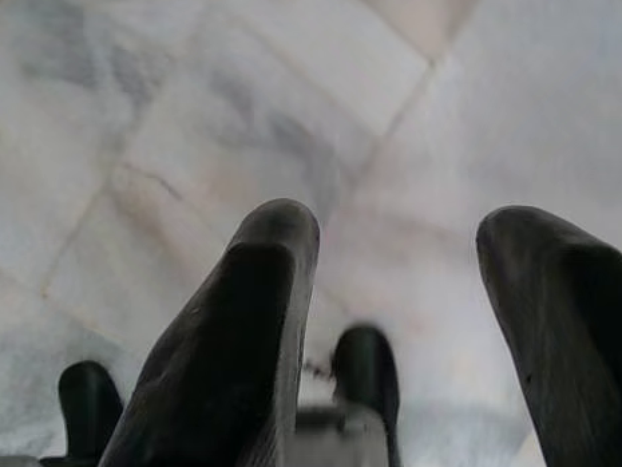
[request] Give me the depth of pixel (212, 44). Tell me briefly.
[reply] Pixel (212, 44) is at a depth of 689mm.
[request] If I'm looking through this camera, how far away is pixel (169, 167)? Tell me briefly.
[reply] Along the camera's viewing axis, pixel (169, 167) is 692mm out.
[request] Depth to pixel (244, 145), please. Tell me briefly.
[reply] The distance from the camera to pixel (244, 145) is 678mm.
[request] Give me the direct distance from pixel (339, 122) to pixel (212, 44). Tell me briefly.
[reply] As the crow flies, pixel (339, 122) to pixel (212, 44) is 195mm.
[request] How much distance lies between pixel (400, 303) and pixel (492, 165), point to point? Tell me briefly.
[reply] As the crow flies, pixel (400, 303) to pixel (492, 165) is 197mm.
